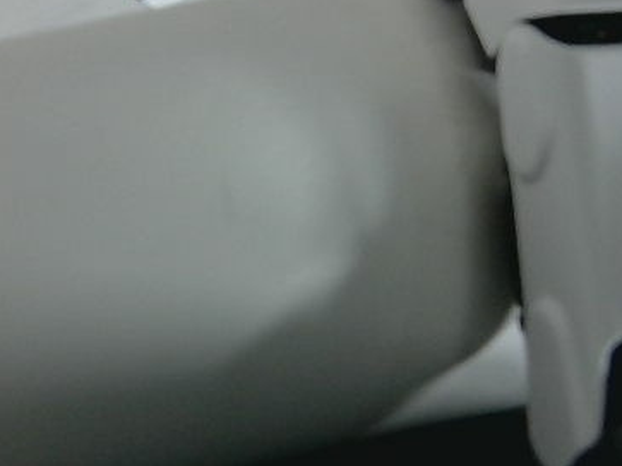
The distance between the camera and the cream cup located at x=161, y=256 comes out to 10.3 cm.
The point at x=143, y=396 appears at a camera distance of 10.5 cm.
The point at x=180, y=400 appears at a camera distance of 10.7 cm.
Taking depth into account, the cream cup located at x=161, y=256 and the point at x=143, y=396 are 1.9 cm apart.
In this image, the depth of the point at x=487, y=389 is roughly 12.5 cm.
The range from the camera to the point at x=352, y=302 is 10.9 cm.
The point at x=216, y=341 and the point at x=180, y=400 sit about 0.9 cm from each other.
